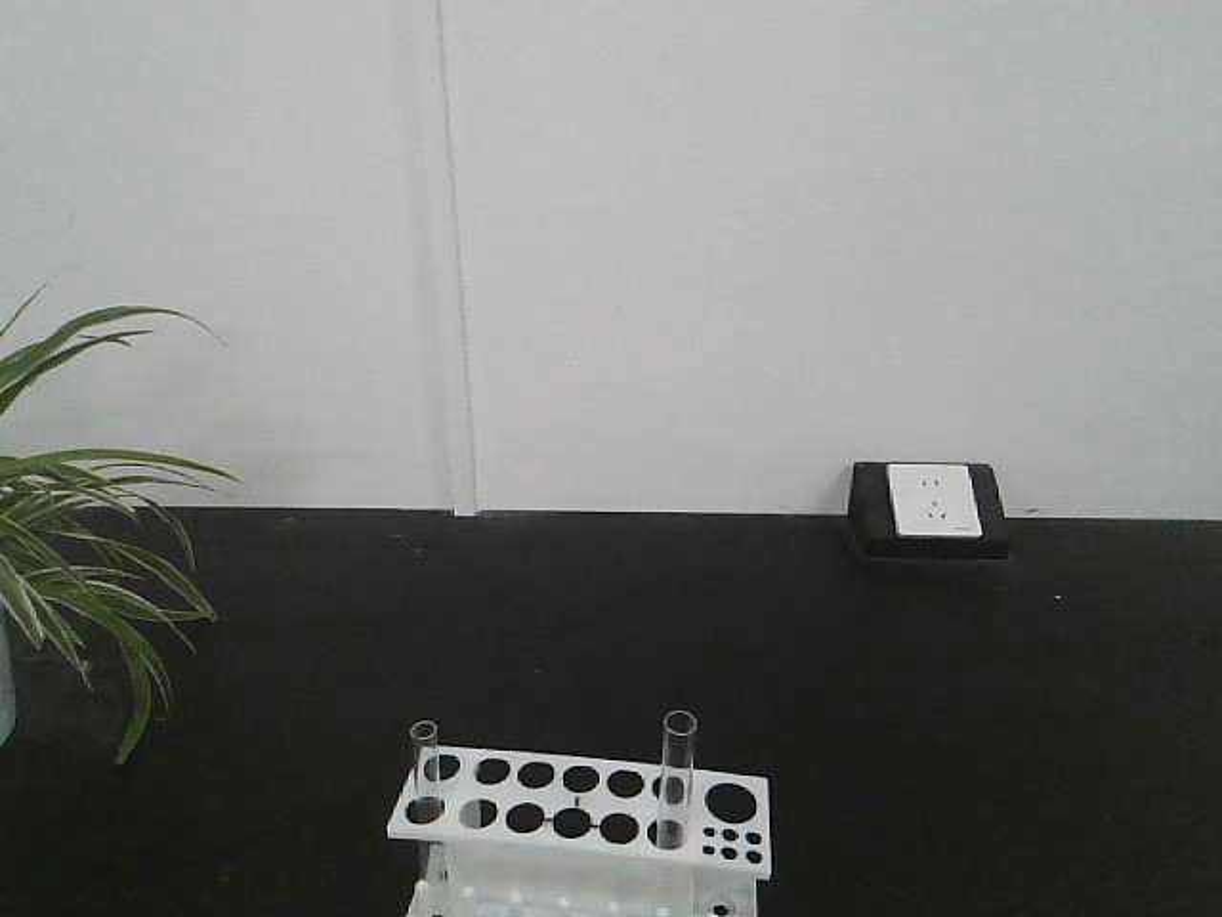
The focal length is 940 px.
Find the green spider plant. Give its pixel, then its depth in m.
(77, 524), 0.803 m
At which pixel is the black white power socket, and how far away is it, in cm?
(900, 511), 98.7 cm
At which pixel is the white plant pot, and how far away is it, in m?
(8, 648), 0.705 m
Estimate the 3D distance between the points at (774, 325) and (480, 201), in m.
0.323
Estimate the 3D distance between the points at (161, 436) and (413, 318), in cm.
33.5
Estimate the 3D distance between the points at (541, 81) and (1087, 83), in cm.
50.5
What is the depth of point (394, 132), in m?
0.908
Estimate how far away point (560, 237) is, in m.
0.947
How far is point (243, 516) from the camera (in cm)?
108.9
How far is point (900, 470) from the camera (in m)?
1.013
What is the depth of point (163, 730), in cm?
76.0
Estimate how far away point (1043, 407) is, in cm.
101.6
